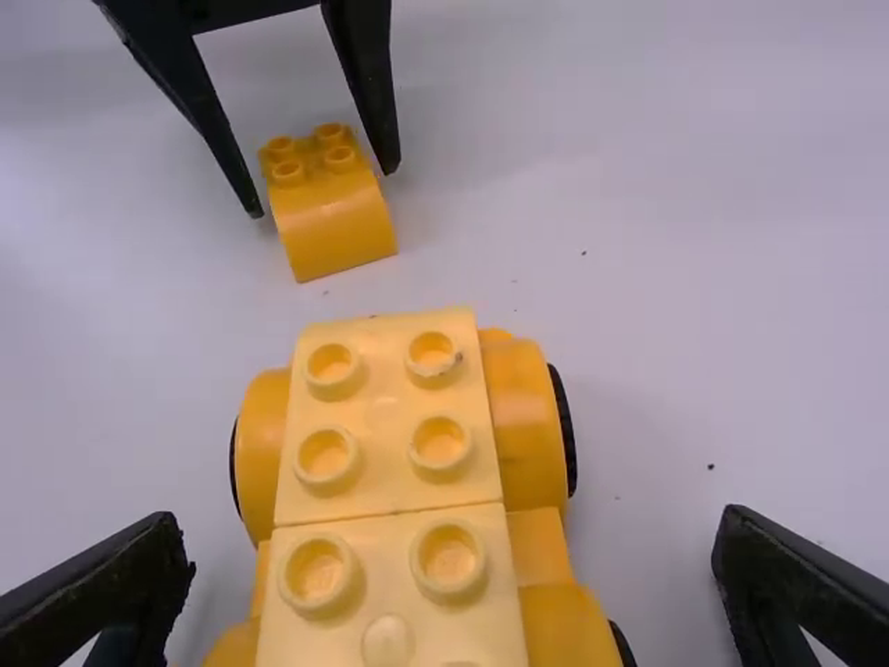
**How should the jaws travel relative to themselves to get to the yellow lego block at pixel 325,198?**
3.7 centimetres left, then 4.0 centimetres up, then 9.2 centimetres forward

